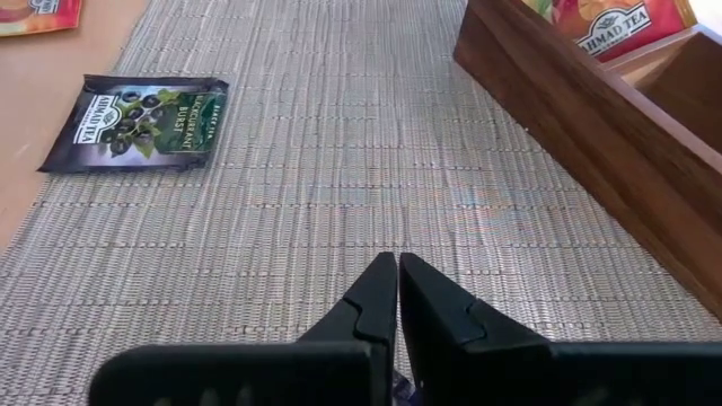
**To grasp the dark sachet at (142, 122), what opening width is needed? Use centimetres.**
Approximately 7.8 cm.

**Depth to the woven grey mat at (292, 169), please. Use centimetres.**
Approximately 17.8 cm.

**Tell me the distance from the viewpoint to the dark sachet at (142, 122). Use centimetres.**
Approximately 18.8 cm.

